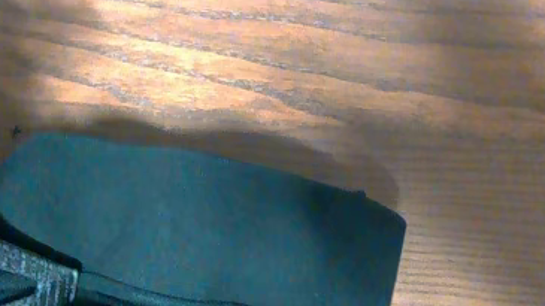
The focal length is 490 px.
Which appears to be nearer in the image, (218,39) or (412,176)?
(412,176)

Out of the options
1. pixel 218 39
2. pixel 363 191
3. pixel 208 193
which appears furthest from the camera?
pixel 218 39

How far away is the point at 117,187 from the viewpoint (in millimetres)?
210

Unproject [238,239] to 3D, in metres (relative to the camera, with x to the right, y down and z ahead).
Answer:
(-0.014, 0.036, 0.202)

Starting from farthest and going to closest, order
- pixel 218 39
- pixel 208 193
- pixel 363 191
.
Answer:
pixel 218 39 → pixel 363 191 → pixel 208 193

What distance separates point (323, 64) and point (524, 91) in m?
0.100

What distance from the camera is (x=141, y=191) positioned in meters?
0.209

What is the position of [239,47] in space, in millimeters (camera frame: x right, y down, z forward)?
(-16, -53, 250)

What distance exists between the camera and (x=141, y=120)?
0.242m

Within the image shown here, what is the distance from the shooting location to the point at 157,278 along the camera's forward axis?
200mm

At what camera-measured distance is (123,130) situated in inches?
9.51

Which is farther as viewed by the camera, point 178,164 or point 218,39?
point 218,39

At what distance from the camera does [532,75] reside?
239 millimetres

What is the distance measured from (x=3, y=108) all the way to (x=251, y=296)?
0.158 m

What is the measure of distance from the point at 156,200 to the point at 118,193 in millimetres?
17

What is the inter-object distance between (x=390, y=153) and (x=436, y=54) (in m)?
0.057

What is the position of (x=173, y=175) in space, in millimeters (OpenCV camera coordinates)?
(-42, 10, 209)

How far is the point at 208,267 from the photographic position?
20.0cm

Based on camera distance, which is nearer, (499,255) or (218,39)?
(499,255)

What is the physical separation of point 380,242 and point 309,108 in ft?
0.247

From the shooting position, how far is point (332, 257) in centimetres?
20.0

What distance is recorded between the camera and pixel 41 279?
7.50 inches
